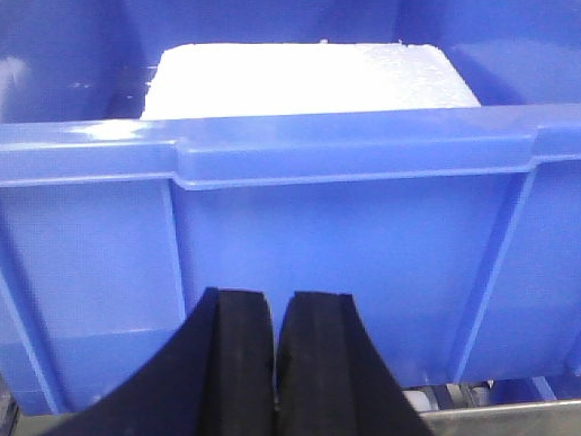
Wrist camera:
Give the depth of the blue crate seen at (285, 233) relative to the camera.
227 mm
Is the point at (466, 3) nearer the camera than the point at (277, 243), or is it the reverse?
The point at (277, 243)
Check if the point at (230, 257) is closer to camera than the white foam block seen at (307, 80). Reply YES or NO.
YES
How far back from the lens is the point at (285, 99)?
424 mm
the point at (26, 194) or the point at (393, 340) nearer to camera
The point at (26, 194)
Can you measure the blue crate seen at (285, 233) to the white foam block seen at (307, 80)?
253 mm
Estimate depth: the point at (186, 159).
180 mm
